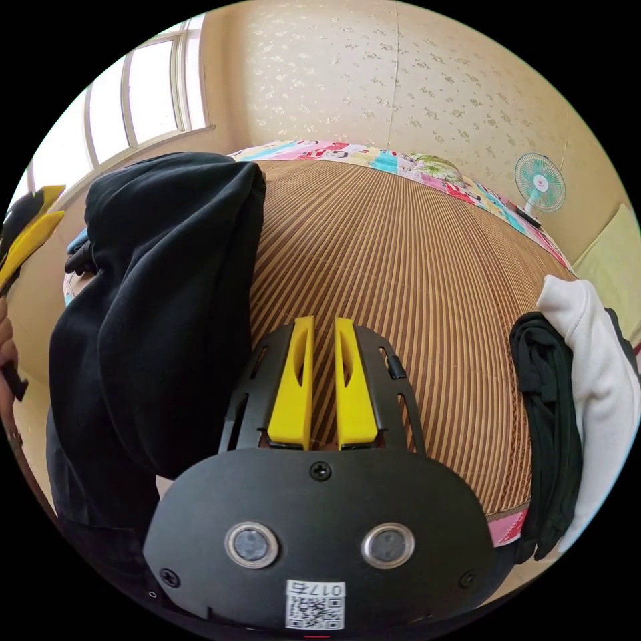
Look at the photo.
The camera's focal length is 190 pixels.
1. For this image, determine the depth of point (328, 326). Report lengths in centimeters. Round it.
15 cm
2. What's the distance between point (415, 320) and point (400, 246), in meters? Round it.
0.13 m
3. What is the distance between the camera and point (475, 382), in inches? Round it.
5 in
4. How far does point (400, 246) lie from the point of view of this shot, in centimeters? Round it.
23 cm
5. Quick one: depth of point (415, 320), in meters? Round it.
0.16 m
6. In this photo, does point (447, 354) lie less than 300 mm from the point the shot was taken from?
Yes
